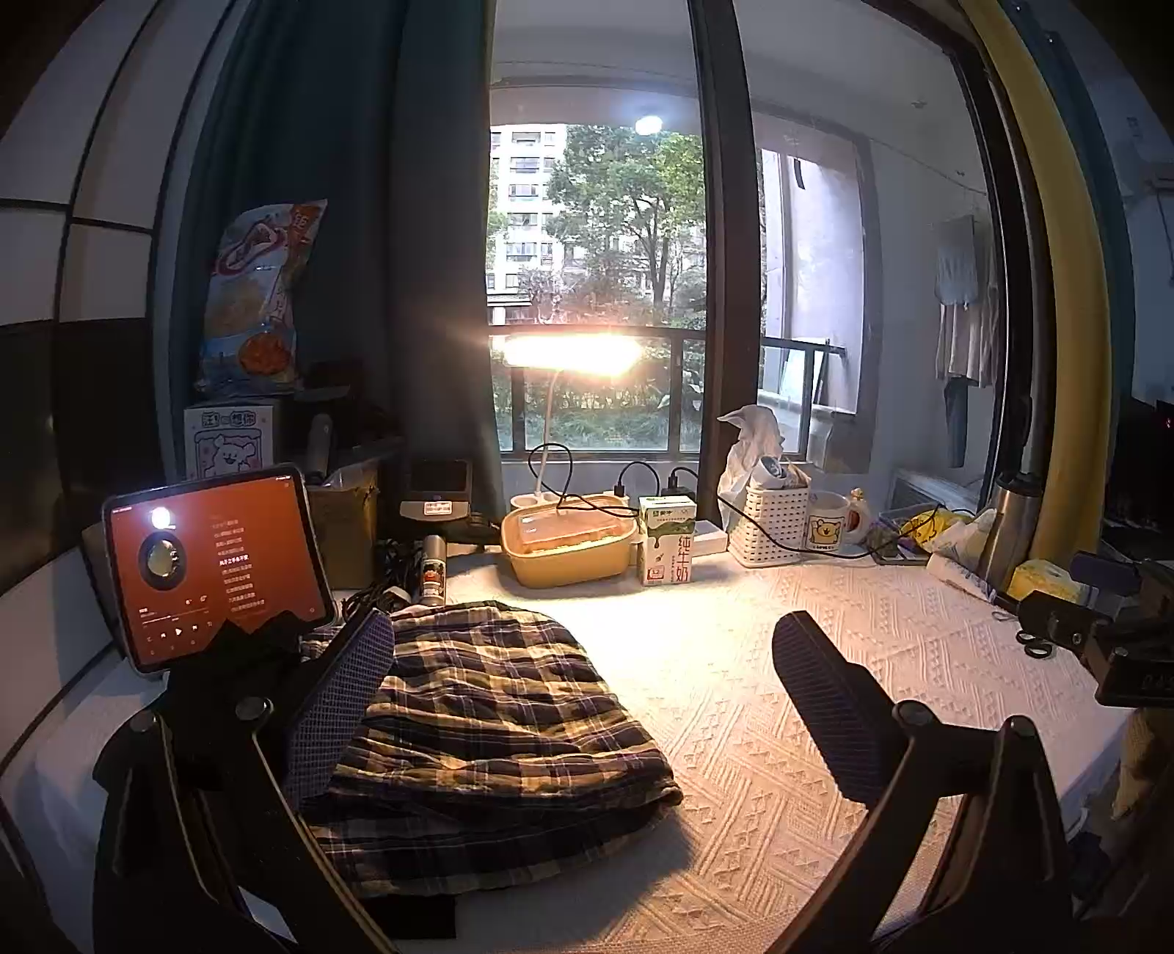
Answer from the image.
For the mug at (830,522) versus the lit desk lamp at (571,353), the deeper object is the mug.
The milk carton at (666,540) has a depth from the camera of 55 centimetres.
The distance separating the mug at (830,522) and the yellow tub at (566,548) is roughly 39 centimetres.
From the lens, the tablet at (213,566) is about 33 centimetres away.
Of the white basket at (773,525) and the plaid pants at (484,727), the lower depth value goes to the plaid pants.
